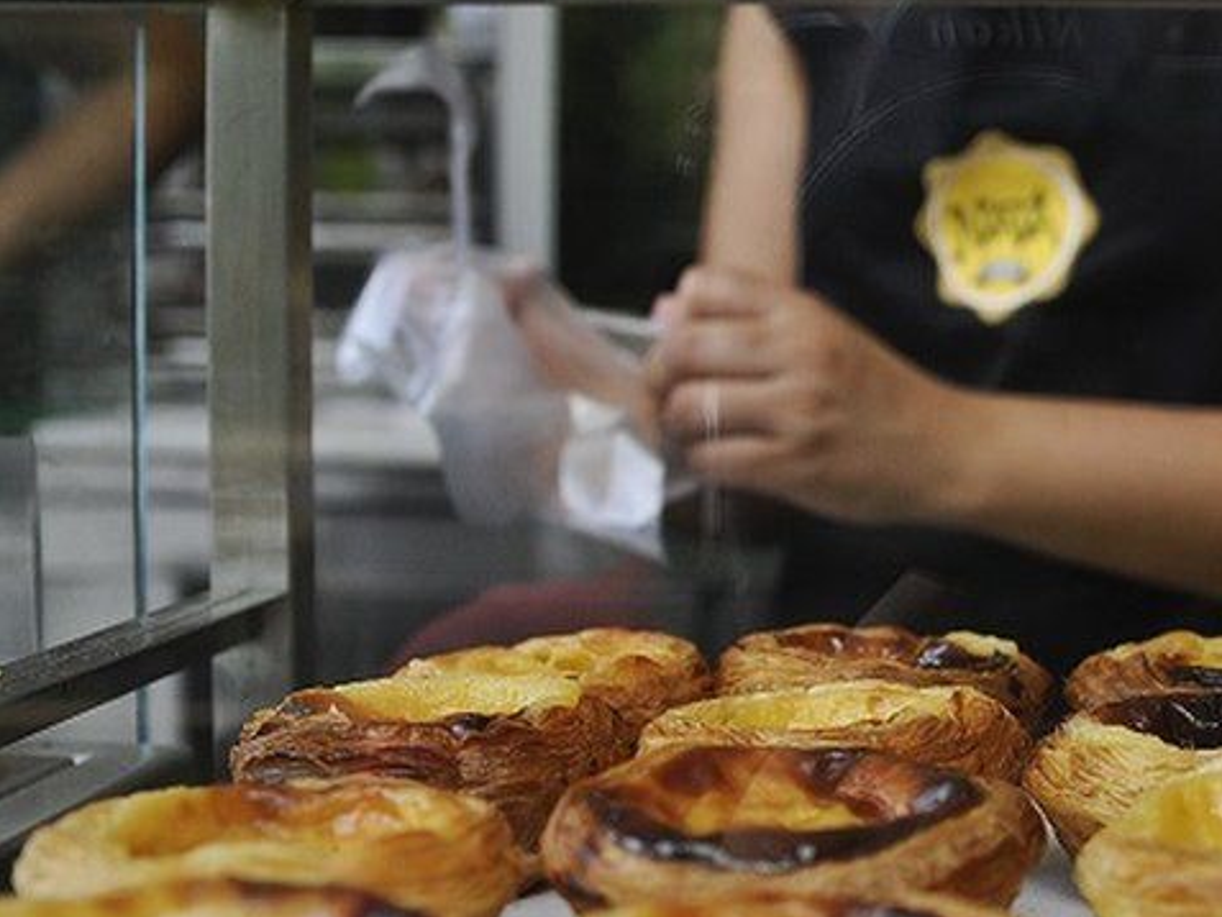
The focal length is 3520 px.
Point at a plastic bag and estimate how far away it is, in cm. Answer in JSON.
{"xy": [490, 367], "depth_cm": 145.3}
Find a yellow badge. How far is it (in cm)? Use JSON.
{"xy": [1005, 224], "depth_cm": 149.7}
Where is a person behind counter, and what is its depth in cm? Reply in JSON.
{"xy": [1143, 313], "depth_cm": 151.4}
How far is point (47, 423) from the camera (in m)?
1.396
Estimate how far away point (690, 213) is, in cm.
145.0
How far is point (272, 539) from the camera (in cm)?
130.4
